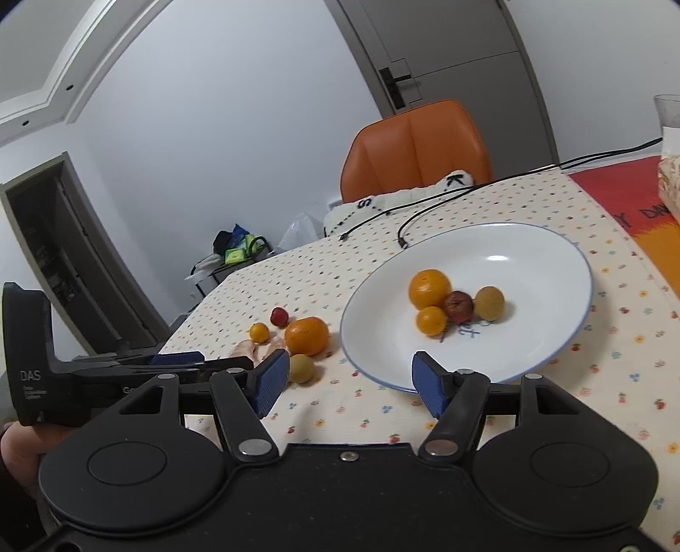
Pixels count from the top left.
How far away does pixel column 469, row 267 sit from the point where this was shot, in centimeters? 29.6 centimeters
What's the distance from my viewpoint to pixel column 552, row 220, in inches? 12.6 inches
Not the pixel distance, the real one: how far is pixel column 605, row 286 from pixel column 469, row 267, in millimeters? 136 millimeters
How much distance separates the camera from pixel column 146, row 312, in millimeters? 2478 millimeters
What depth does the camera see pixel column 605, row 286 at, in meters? 0.201 meters
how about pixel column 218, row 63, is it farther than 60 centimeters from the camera Yes
